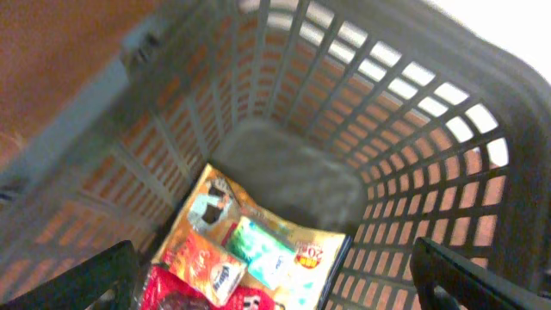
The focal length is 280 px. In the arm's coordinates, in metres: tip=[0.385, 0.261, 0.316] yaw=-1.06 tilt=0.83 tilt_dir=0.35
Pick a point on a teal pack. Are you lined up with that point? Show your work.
Teal pack: at (255, 244)
Where the gripper would land if it went straight down: (237, 256)
Error right in the image ≈ 0.019 m
Error up in the image ≈ 0.014 m
Image right, in the arm's axes = (cos(yaw), sin(yaw)) = (cos(-1.06), sin(-1.06)) = (0.489, -0.872)
Image up, in the arm's axes = (-sin(yaw), cos(yaw)) = (0.872, 0.489)
Move = error right × image right + error up × image up = 0.019 × (0.489, -0.872) + 0.014 × (0.872, 0.489) = (0.021, -0.010) m
Target = tip + move = (0.385, 0.261) + (0.021, -0.010) = (0.406, 0.251) m
Length of the move = √(0.021² + (-0.010)²) = 0.023 m
Lined up (within 0.02 m)? 0.023 ≥ 0.02, so no
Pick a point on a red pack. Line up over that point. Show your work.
Red pack: at (169, 294)
Where the gripper would land if it went straight down: (237, 256)
Error right in the image ≈ -0.070 m
Error up in the image ≈ -0.040 m
Image right, in the arm's axes = (cos(yaw), sin(yaw)) = (cos(-1.06), sin(-1.06)) = (0.489, -0.872)
Image up, in the arm's axes = (-sin(yaw), cos(yaw)) = (0.872, 0.489)
Move = error right × image right + error up × image up = -0.070 × (0.489, -0.872) + (-0.040) × (0.872, 0.489) = (-0.069, 0.041) m
Target = tip + move = (0.385, 0.261) + (-0.069, 0.041) = (0.316, 0.302) m
Length of the move = √((-0.069)² + 0.041²) = 0.080 m
Lined up to begin with (within 0.02 m)? 0.080 ≥ 0.02, so no
